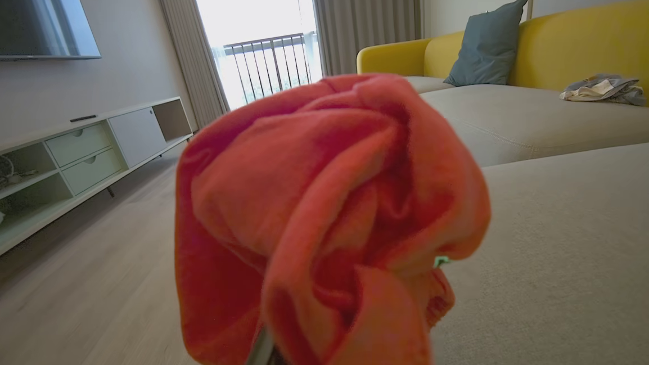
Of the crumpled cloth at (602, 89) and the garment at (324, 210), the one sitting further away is the crumpled cloth.
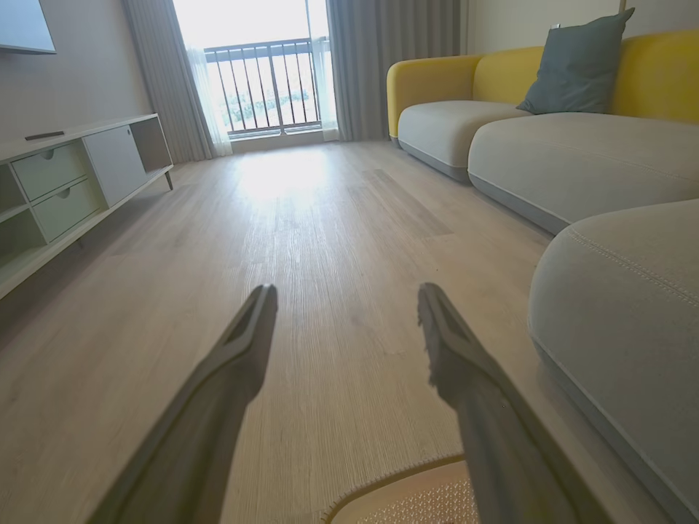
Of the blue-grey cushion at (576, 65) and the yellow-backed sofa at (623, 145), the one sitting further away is the blue-grey cushion.
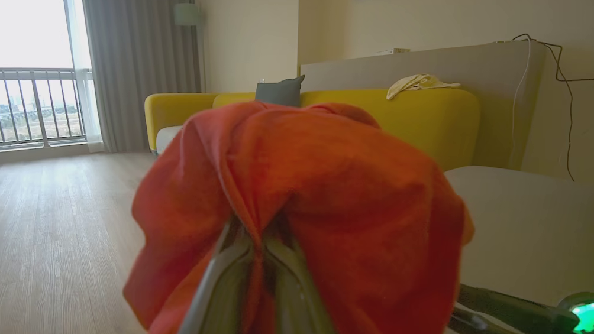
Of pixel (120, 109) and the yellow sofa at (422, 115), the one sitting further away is pixel (120, 109).
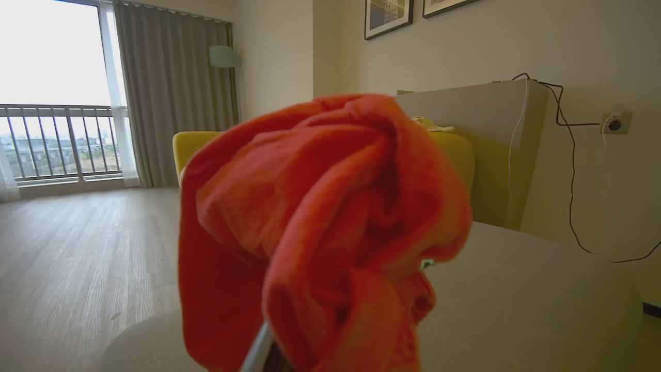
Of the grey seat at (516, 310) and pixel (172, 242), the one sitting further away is pixel (172, 242).
